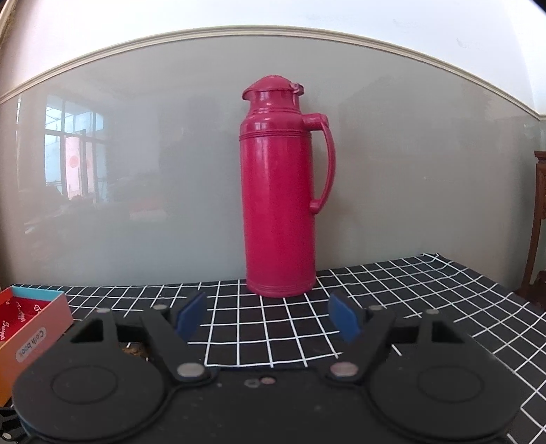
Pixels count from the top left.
Work out how far the point at [300, 295] is from the camera's viewpoint.
Answer: 0.454m
Which is farther from the spot the photo was taken from, the point at [334, 120] or the point at [469, 209]?
Answer: The point at [469, 209]
what is distance between the point at [402, 40] and the point at [300, 295]
Answer: 0.727m
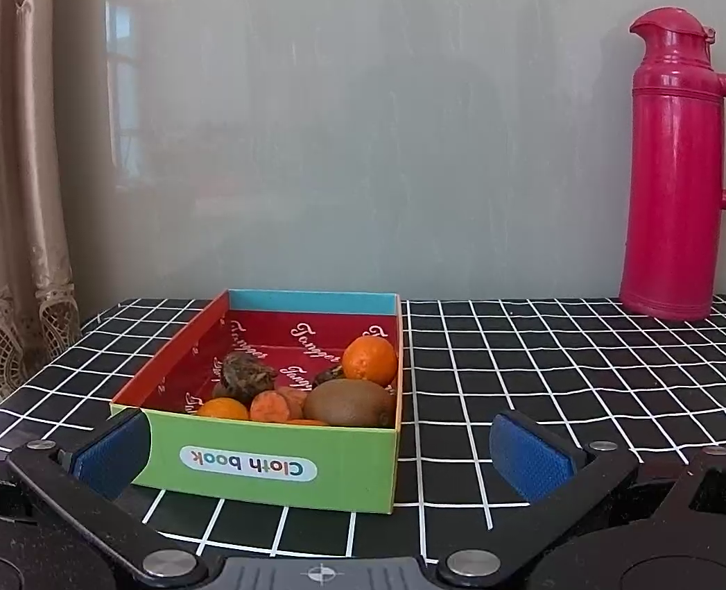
Work out how far the point at [428, 76] is from the camera's viewpoint.
Answer: 0.628m
Which is farther from the spot the photo was taken from, the point at [129, 394] or the point at [341, 101]?
Answer: The point at [341, 101]
what is distance between the point at [498, 157] and the point at [608, 184]
Answer: 0.166m
